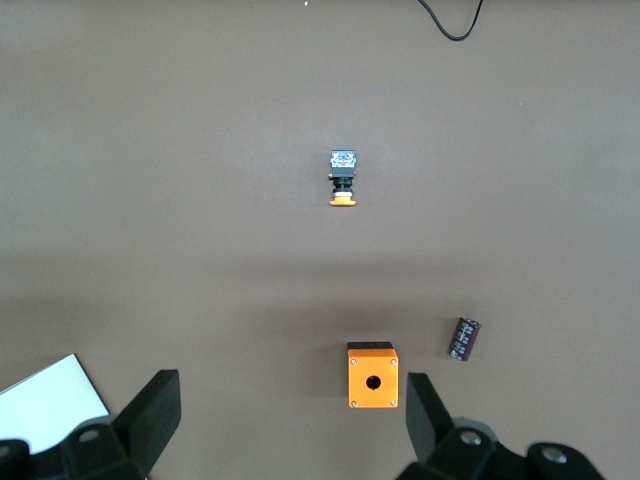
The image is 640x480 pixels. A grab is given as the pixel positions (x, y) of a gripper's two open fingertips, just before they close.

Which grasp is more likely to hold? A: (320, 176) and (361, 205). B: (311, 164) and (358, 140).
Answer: A

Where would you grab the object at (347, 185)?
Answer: [[322, 178], [360, 178]]

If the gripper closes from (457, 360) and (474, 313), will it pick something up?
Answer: Yes

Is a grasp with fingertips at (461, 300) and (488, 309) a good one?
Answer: No

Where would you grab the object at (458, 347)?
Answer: [[456, 362], [467, 310]]

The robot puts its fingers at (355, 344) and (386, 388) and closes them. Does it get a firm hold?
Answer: No

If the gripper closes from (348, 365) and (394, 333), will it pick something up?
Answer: No

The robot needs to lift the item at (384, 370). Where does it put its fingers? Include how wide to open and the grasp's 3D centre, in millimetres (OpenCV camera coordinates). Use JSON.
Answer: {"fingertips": [[341, 373], [400, 373]], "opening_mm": 90, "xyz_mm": [74, 203, 595]}

